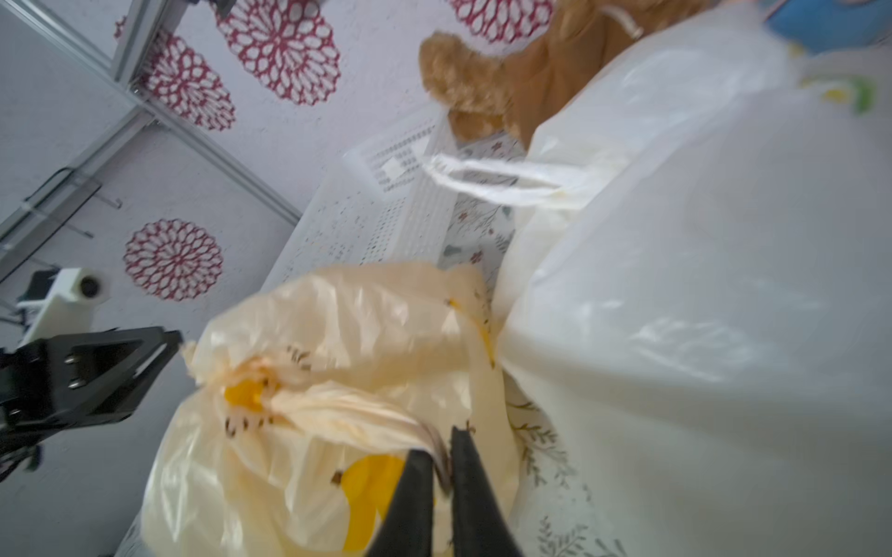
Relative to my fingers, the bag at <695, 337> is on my right.
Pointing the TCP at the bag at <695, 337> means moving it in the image up.
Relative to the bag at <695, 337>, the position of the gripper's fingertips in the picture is lower.
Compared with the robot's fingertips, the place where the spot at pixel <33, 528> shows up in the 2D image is lower.
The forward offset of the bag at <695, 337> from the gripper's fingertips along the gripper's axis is 11 mm.
